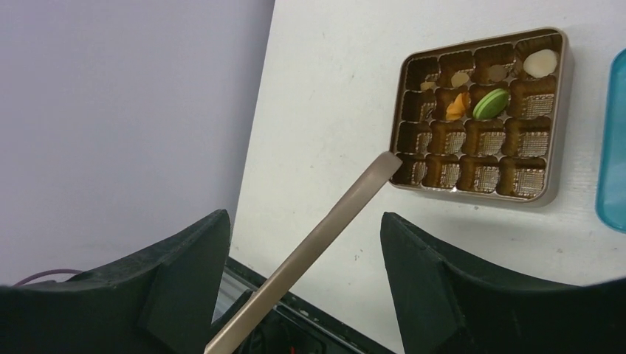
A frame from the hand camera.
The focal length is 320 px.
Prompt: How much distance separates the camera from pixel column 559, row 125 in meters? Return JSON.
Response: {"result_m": 0.32}

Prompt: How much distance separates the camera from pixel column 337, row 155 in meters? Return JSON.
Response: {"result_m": 0.58}

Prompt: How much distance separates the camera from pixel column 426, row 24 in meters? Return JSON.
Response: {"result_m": 0.48}

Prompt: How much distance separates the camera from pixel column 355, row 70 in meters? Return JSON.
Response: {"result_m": 0.57}

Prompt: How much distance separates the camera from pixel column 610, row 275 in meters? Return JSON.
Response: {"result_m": 0.31}

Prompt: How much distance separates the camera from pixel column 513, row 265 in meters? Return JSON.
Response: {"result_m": 0.36}

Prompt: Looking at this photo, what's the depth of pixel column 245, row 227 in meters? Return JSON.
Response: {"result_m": 0.74}

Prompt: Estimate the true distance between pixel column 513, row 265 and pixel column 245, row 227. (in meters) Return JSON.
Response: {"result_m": 0.54}

